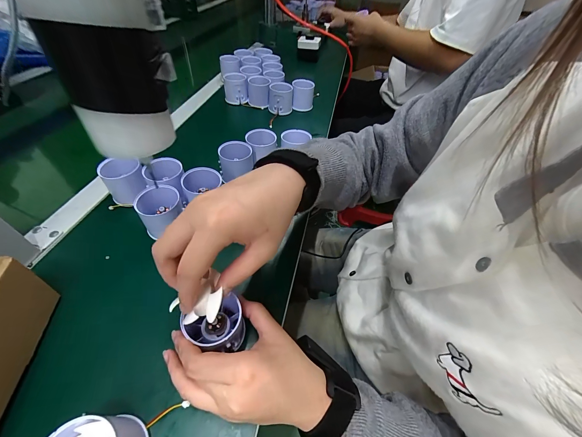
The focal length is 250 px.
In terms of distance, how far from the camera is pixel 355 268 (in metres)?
0.45

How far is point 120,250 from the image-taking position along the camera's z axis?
0.32 meters

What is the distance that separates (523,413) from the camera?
162 millimetres

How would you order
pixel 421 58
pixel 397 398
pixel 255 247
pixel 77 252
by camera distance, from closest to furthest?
pixel 255 247 < pixel 397 398 < pixel 77 252 < pixel 421 58

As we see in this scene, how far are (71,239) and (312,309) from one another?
15.85 inches

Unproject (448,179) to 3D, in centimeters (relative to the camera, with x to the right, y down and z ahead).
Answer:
(14.3, -3.5, 22.8)

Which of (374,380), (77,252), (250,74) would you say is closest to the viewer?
(77,252)

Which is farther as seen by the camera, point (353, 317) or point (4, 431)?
point (353, 317)

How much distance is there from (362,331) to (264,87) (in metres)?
0.53

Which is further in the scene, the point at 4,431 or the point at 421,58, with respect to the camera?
the point at 421,58

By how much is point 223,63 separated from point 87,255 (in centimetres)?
57.0

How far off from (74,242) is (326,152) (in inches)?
13.03

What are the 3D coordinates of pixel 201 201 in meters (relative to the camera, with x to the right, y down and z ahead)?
(-0.062, -0.012, 0.174)

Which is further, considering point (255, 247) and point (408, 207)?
point (408, 207)

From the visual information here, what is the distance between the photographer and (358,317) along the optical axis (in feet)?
1.36

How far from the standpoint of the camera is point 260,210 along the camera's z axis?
179 mm

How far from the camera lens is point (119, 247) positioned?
318mm

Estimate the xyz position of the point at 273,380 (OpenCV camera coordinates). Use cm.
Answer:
(-1.4, 12.4, 19.2)

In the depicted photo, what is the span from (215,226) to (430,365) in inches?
8.81

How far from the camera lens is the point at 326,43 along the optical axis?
0.85 m

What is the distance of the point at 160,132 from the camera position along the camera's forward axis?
0.17 m

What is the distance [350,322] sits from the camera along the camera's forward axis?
1.366 feet

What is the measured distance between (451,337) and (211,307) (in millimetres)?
193
